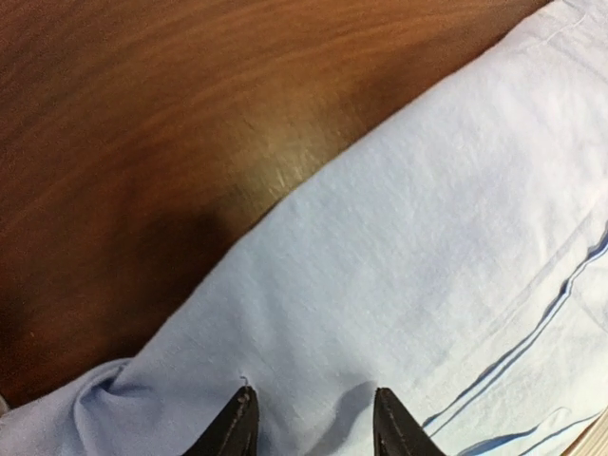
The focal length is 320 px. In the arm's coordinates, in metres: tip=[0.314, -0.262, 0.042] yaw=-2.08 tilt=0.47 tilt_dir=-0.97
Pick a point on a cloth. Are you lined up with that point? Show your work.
Cloth: at (427, 270)
Spot straight below the gripper: (305, 382)
Error right in the picture ≈ 0.049 m
Error up in the picture ≈ 0.040 m
Picture right, in the arm's axes = (cos(yaw), sin(yaw)) = (cos(-2.08), sin(-2.08)) = (-0.487, -0.873)
Picture up, in the arm's axes = (-sin(yaw), cos(yaw)) = (0.873, -0.487)
Move = error right * picture right + error up * picture up = 0.049 * (-0.487, -0.873) + 0.040 * (0.873, -0.487) = (0.011, -0.062) m
Goal = tip + move = (0.314, -0.262) + (0.011, -0.062) = (0.325, -0.324) m
Length of the move = sqrt(0.011^2 + (-0.062)^2) = 0.063 m
Lined up (within 0.02 m)? 0.063 >= 0.02, so no
